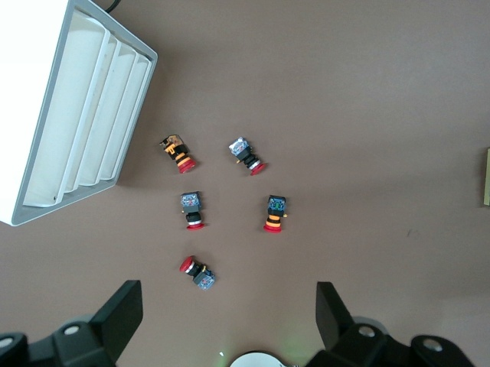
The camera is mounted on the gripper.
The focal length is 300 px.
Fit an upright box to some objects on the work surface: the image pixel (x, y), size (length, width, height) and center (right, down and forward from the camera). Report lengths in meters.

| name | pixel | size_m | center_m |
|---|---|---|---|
| small toy robot | [173, 145] | [0.075, 0.035, 0.037] | [-0.132, -0.062, 0.604] |
| small toy robot | [240, 148] | [0.078, 0.036, 0.029] | [0.005, -0.054, 0.607] |
| small toy robot | [203, 277] | [0.082, 0.040, 0.027] | [-0.102, 0.196, 0.656] |

